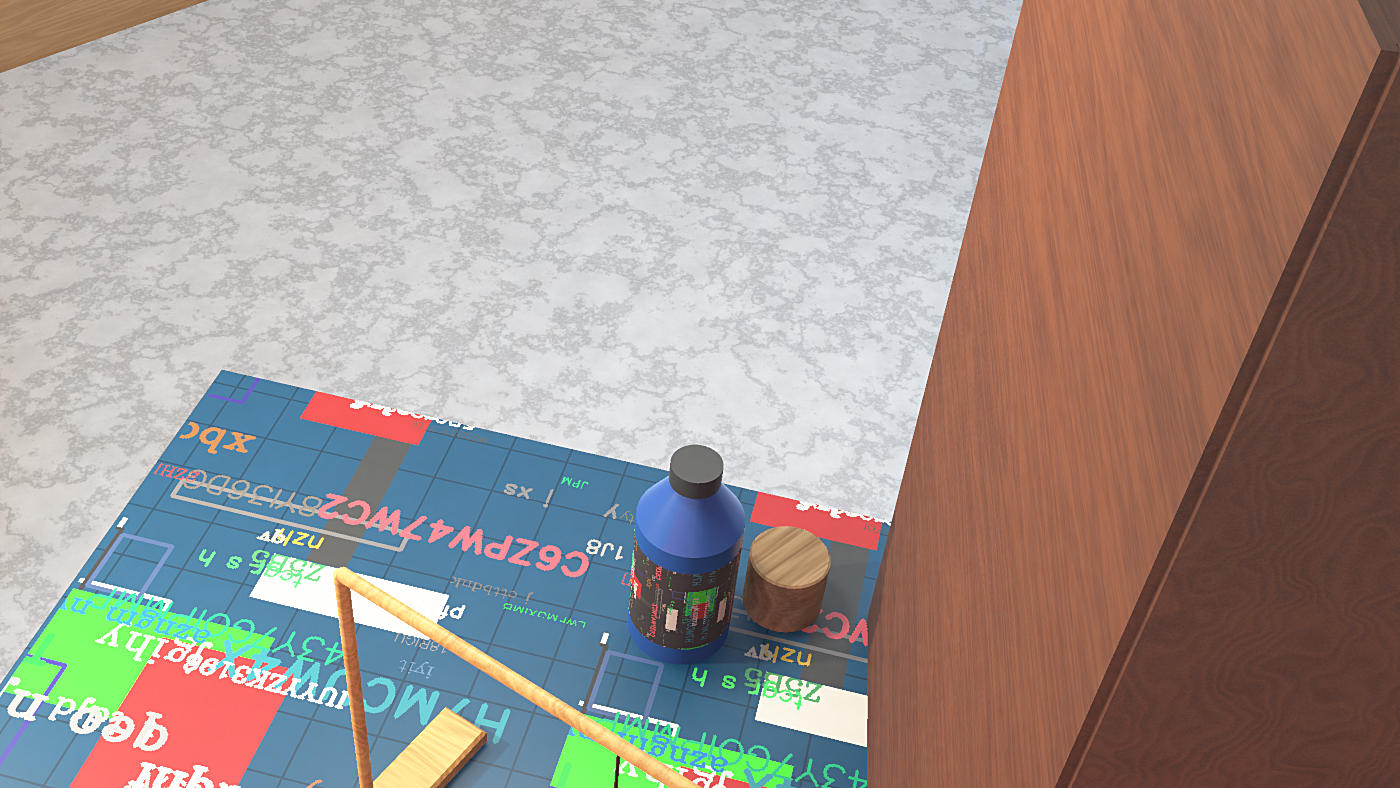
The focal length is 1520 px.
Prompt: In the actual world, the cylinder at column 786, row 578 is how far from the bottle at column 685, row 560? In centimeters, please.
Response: Just about 9.0 cm.

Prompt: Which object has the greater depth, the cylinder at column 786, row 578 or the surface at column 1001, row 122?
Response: Probably the cylinder at column 786, row 578.

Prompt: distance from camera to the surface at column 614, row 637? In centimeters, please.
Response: Maybe 93.5 cm.

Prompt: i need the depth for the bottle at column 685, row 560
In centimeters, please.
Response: Somewhere near 85.8 cm.

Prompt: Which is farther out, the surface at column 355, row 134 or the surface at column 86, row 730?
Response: The surface at column 355, row 134 is the farther one.

